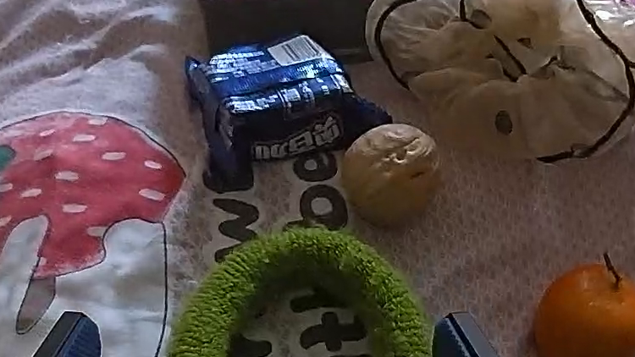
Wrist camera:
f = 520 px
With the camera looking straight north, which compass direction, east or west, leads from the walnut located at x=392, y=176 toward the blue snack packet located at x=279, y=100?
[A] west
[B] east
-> [A] west
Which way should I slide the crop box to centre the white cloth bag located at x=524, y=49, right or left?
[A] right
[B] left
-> [A] right
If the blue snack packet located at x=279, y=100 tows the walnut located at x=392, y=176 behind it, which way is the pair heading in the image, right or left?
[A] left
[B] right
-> [A] left
